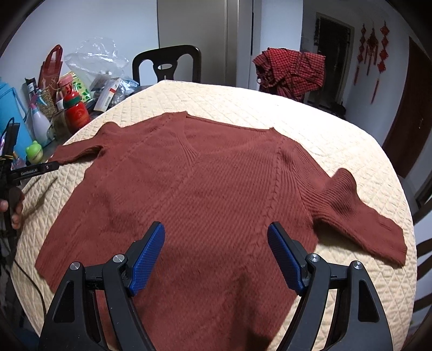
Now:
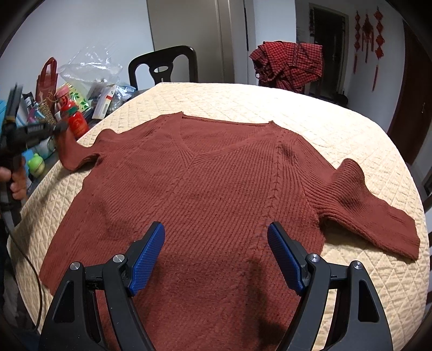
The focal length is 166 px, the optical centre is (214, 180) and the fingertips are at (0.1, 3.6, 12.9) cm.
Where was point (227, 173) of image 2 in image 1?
[229, 173]
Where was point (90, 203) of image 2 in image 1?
[93, 194]
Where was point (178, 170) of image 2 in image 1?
[183, 168]
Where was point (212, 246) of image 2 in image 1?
[216, 240]
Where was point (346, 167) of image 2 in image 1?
[340, 176]
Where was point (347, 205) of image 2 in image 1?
[339, 210]
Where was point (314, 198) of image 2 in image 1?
[309, 202]
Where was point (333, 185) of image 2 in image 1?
[327, 192]
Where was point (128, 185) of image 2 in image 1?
[132, 179]
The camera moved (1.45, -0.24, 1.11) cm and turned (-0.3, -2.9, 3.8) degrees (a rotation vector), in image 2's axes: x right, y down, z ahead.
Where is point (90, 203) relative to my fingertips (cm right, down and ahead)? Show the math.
Match in image 1: (93, 194)
Lens distortion: too large to triangulate
Depth ≈ 18.4 cm
Right of the camera ≈ -17.3 cm
Down from the camera ≈ 3.2 cm
Offset = (right, down, depth) − fingertips = (-17.3, 3.2, 18.4) − (0.1, 3.6, 12.9) = (-17.4, -0.4, 5.5) cm
Is that point where the fingertips would close? no
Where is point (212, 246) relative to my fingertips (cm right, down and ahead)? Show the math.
Match in image 1: (216, 240)
Lens distortion: too large to triangulate
Depth ≈ 13.8 cm
Right of the camera ≈ -0.1 cm
Down from the camera ≈ 5.8 cm
Offset = (right, down, depth) − fingertips = (-0.1, 5.8, 13.8) − (0.1, 3.6, 12.9) = (-0.2, 2.2, 0.9) cm
Is that point where the fingertips would close? no
